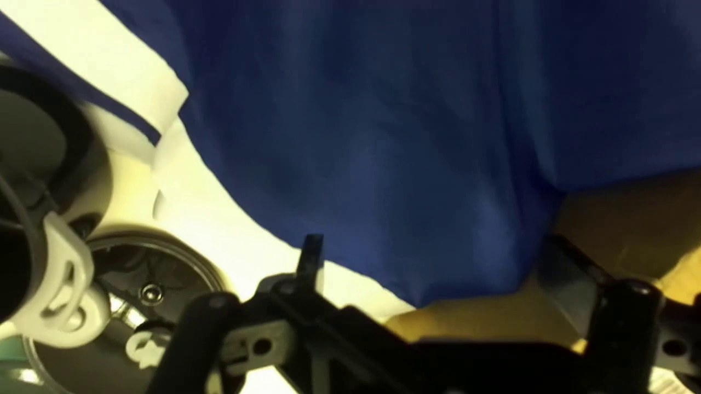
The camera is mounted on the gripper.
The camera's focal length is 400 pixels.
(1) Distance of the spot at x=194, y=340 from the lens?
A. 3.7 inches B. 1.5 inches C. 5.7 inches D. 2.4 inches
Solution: A
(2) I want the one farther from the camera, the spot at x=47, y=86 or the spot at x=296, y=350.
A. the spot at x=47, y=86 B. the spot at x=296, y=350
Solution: A
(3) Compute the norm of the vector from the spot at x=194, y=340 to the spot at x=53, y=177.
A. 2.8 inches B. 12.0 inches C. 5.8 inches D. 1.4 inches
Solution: C
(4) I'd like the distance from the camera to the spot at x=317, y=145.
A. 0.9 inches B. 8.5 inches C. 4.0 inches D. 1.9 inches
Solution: B
